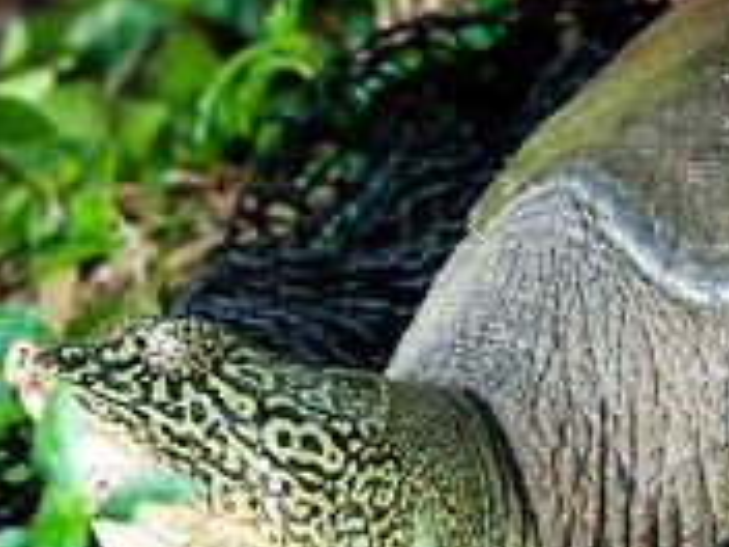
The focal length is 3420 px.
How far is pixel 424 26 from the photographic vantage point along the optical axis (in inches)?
104

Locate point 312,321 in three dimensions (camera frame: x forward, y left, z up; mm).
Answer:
(2354, 36, -33)

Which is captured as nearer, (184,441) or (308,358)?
(184,441)

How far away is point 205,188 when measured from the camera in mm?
2969

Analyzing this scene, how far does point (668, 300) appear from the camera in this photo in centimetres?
203

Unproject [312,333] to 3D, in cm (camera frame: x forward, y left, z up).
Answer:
(233, 4, -4)

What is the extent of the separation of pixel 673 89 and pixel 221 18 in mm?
1383

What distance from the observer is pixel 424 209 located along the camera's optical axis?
2.54 meters

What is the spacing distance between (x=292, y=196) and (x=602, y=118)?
0.49 metres

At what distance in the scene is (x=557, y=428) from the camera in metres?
2.08

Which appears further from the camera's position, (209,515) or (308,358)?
(308,358)

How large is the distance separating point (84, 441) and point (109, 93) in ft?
4.65

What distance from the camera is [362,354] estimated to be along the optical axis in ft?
7.69

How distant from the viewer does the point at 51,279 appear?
2.78 meters

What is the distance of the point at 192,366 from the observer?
6.46 feet

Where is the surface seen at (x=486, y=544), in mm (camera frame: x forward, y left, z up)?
(2027, -72, -160)

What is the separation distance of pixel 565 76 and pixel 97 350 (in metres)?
0.69

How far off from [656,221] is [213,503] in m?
0.32

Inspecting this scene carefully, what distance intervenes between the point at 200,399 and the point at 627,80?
41 cm

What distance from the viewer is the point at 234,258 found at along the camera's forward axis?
2.49 metres
